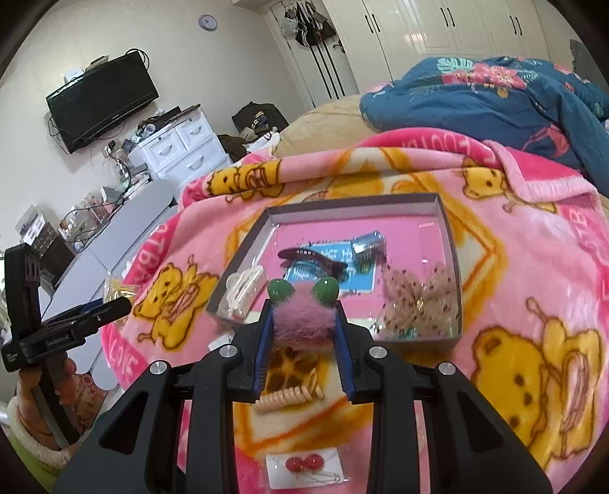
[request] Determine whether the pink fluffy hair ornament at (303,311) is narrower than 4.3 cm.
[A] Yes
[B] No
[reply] A
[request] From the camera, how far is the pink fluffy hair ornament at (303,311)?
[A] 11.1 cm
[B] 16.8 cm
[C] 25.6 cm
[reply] A
